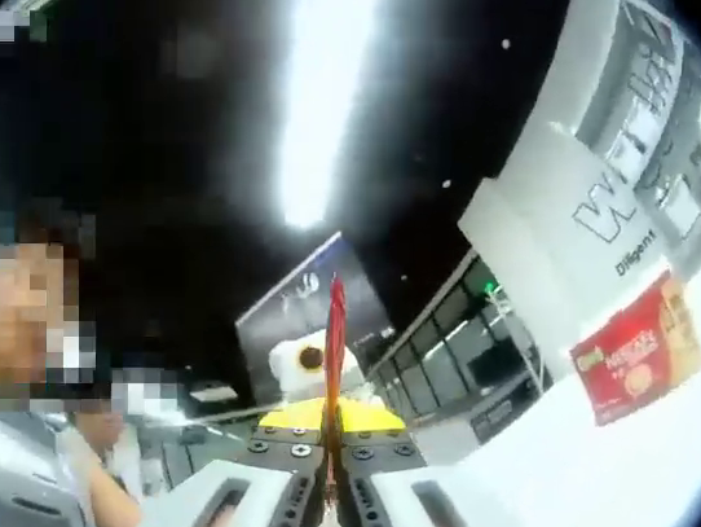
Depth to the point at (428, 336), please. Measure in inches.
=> roughly 177.0 inches
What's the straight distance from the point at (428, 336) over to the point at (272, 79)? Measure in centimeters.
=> roughly 434.3 centimeters
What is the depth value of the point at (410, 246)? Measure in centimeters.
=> roughly 304.7 centimeters
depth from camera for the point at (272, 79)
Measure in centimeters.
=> roughly 137.9 centimeters
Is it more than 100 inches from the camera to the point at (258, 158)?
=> no
